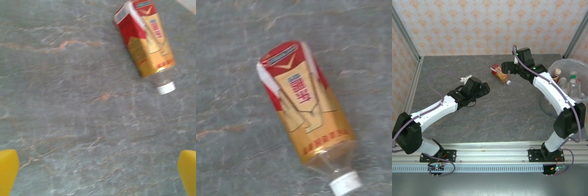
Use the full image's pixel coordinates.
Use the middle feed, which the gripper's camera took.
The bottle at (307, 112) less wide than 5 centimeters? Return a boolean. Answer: False
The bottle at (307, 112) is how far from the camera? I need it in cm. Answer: 30.7 centimeters.
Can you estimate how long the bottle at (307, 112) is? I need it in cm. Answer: 18.1 centimeters.
